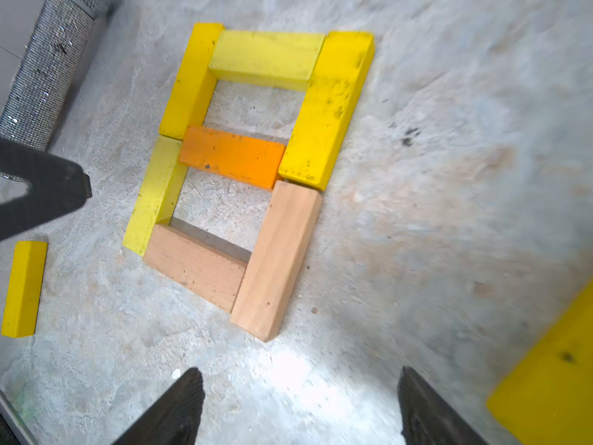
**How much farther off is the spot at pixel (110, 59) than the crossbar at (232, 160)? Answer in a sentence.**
The distance from the camera to the spot at pixel (110, 59) minus the distance to the crossbar at (232, 160) comes out to 4.3 inches.

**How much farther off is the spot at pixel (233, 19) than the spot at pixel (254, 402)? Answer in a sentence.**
The distance from the camera to the spot at pixel (233, 19) minus the distance to the spot at pixel (254, 402) comes out to 2.7 inches.

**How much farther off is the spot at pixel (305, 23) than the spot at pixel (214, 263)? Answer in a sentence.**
The distance from the camera to the spot at pixel (305, 23) minus the distance to the spot at pixel (214, 263) comes out to 1.0 inches.

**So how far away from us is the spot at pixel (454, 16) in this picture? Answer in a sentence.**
The spot at pixel (454, 16) is at a depth of 6.1 inches.

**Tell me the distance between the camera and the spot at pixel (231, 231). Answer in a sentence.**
Along the camera's viewing axis, the spot at pixel (231, 231) is 7.3 inches out.

